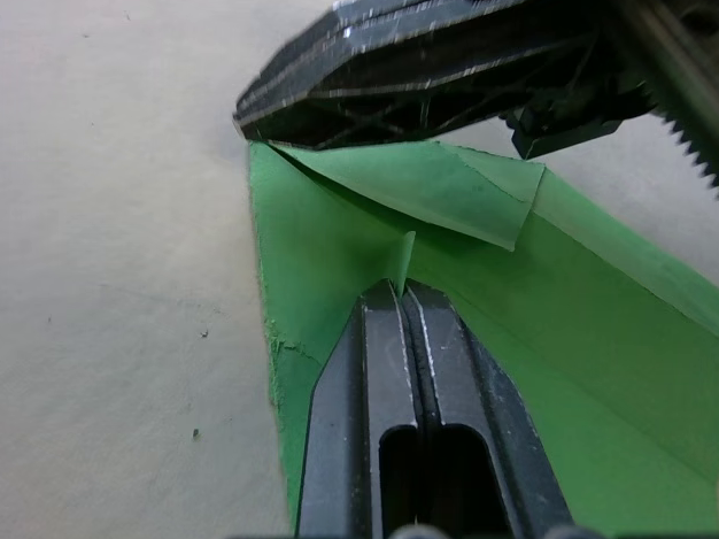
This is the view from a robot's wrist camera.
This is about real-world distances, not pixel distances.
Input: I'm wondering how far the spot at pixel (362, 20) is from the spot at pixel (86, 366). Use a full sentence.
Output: The distance of the spot at pixel (86, 366) from the spot at pixel (362, 20) is about 8 cm.
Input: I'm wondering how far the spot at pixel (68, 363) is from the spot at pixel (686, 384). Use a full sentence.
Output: The distance of the spot at pixel (686, 384) from the spot at pixel (68, 363) is about 14 cm.
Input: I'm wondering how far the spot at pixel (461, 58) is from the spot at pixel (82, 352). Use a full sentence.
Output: The distance of the spot at pixel (82, 352) from the spot at pixel (461, 58) is about 9 cm.
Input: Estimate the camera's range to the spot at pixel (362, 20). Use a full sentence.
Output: The z-distance from the camera to the spot at pixel (362, 20) is 8 cm.
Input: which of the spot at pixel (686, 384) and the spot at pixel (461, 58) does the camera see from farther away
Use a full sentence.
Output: Between the spot at pixel (686, 384) and the spot at pixel (461, 58), the one lying at greater depth is the spot at pixel (686, 384).
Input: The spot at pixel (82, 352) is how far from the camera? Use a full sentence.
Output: From the lens, the spot at pixel (82, 352) is about 8 cm away.
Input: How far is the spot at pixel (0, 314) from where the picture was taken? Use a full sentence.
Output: The spot at pixel (0, 314) has a depth from the camera of 8 cm.
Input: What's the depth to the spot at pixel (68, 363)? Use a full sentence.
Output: Seen from the camera, the spot at pixel (68, 363) lies at a depth of 8 cm.
